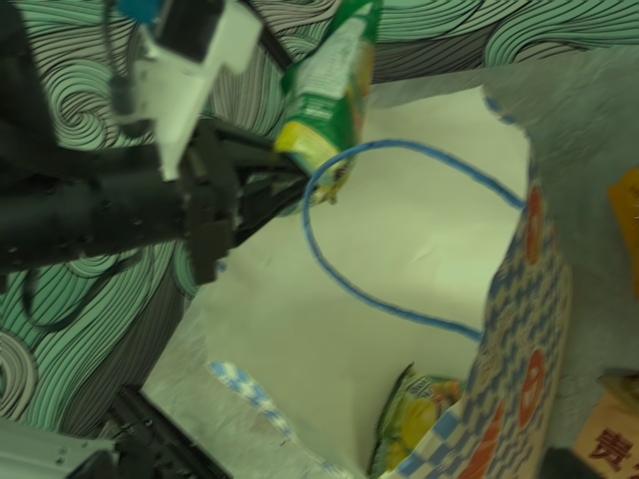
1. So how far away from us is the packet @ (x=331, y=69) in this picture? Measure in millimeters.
About 272 millimeters.
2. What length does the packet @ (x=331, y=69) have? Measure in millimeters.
It comes to about 108 millimeters.
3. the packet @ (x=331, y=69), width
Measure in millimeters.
About 58 millimeters.
